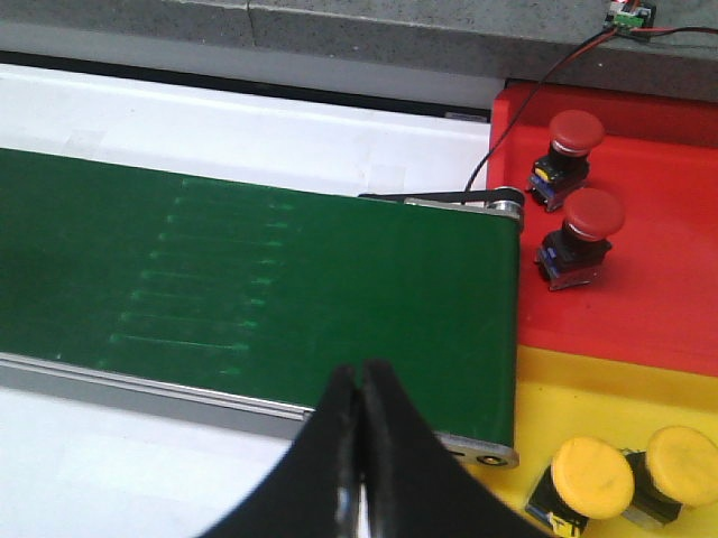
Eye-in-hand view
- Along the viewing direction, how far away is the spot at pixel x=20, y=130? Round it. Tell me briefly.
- 51 centimeters from the camera.
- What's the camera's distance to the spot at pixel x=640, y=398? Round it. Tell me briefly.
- 36 centimeters, roughly.
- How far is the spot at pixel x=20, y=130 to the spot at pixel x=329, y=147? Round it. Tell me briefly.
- About 29 centimeters, straight-line.
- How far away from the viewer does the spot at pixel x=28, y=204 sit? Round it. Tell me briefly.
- 38 centimeters.
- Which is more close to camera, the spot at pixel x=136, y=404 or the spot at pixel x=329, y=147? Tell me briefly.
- The spot at pixel x=136, y=404, I think.
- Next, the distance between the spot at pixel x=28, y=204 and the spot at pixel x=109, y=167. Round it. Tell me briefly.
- 6 centimeters
